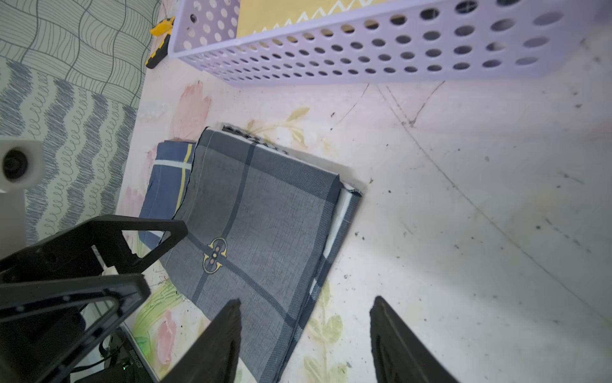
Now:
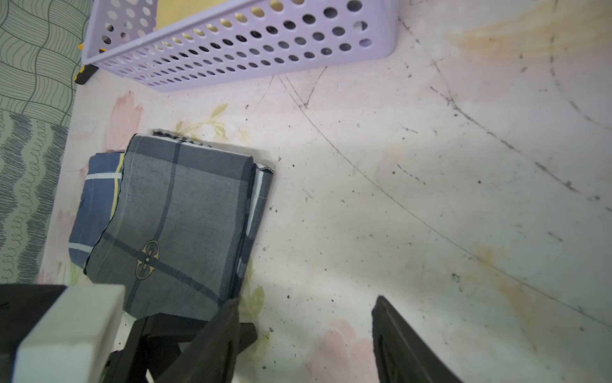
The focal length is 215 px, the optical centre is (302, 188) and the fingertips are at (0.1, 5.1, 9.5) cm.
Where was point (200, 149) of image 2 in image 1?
[278, 156]
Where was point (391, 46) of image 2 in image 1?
[543, 68]
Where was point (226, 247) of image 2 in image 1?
[300, 265]
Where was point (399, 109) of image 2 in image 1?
[556, 148]
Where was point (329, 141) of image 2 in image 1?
[442, 171]
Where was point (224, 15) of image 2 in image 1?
[331, 26]
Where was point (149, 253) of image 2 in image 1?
[216, 249]
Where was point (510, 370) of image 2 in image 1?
out of view
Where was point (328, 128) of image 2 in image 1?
[442, 156]
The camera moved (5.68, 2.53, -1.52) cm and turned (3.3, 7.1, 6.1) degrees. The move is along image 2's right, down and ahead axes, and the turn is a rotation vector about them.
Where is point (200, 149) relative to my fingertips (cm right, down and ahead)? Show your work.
Match in image 1: (278, 156)
Lens distortion: small
With the camera's turn undone = (278, 156) rotated by (-3.3, -7.1, -6.1) degrees = (248, 172)
Shift in x = 248 − 200 = 48 px
Pixels from centre = 248 − 302 = -54 px
Depth = (focal length × move right − pixels from centre × move ahead) ÷ shift = (215 × 5.68 − (-54) × (-1.52)) ÷ 48 = (1221.2 − 82.08) ÷ 48 = 1139.12 ÷ 48 = 23.7 cm
Right of the camera ≈ -11.3 cm
Down from the camera ≈ -3.9 cm
Offset = (right, down, depth) − fingertips = (-11.3, -3.9, 23.7) − (0.1, 5.1, 9.5) = (-11.4, -9.0, 14.2) cm
Between the fingers? no
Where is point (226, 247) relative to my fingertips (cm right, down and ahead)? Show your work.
Match in image 1: (300, 265)
Lens distortion: small
With the camera's turn undone = (300, 265) rotated by (-3.3, -7.1, -6.1) degrees = (282, 281)
Shift in x = 282 − 226 = 56 px
Pixels from centre = 282 − 302 = -20 px
Depth = (focal length × move right − pixels from centre × move ahead) ÷ shift = (215 × 5.68 − (-20) × (-1.52)) ÷ 56 = (1221.2 − 30.4) ÷ 56 = 1190.8 ÷ 56 = 21.3 cm
Right of the camera ≈ -7.6 cm
Down from the camera ≈ 5.5 cm
Offset = (right, down, depth) − fingertips = (-7.6, 5.5, 21.3) − (0.1, 5.1, 9.5) = (-7.7, 0.4, 11.8) cm
Between the fingers? no
